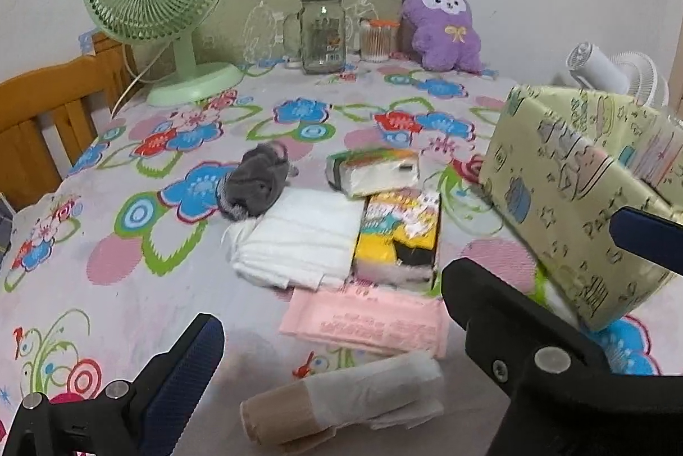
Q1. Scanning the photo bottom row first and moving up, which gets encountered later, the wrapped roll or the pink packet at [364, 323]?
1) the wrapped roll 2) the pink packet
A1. 2) the pink packet

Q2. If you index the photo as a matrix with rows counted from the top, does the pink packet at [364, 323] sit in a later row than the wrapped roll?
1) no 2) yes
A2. 1) no

